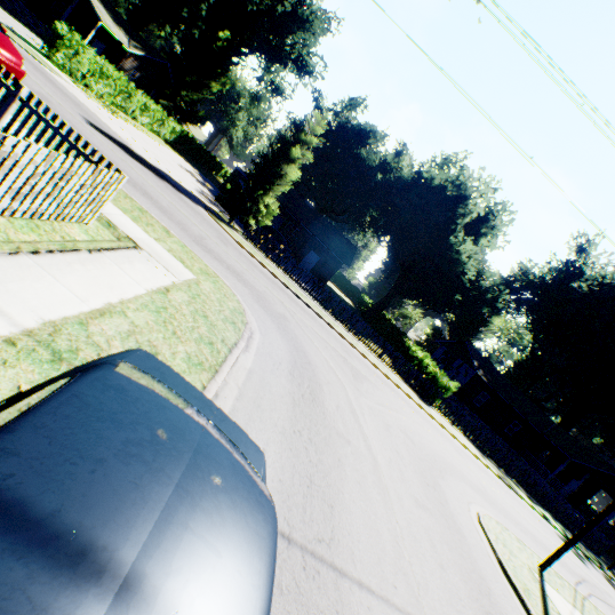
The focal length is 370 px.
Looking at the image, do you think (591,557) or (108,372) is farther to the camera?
(591,557)

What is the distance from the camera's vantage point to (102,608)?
1123mm

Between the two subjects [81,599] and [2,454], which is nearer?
[81,599]

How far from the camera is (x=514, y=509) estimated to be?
59.4 ft

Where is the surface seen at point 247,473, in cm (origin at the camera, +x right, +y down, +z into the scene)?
(-37, 101, 227)

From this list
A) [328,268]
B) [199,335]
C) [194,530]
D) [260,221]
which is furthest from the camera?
[328,268]

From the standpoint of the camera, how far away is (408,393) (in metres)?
22.1

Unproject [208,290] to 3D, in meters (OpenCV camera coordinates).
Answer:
(-2.58, -0.45, 9.54)

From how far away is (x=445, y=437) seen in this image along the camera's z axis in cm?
1997

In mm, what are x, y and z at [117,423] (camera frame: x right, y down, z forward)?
(-885, 536, 1720)

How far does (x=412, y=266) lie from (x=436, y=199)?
8886mm

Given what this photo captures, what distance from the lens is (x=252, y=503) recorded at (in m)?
2.03

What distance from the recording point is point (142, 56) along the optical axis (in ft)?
120

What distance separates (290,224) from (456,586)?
31947mm

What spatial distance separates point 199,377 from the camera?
5792mm

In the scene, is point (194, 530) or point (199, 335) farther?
point (199, 335)

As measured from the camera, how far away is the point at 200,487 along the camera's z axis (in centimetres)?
179

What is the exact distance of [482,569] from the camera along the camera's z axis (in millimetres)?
8637

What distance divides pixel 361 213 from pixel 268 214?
106ft

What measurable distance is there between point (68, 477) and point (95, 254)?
240 inches

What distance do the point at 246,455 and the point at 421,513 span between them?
7108 mm

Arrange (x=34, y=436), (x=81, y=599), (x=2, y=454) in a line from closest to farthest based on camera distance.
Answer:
(x=81, y=599) < (x=2, y=454) < (x=34, y=436)

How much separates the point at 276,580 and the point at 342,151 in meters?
58.8
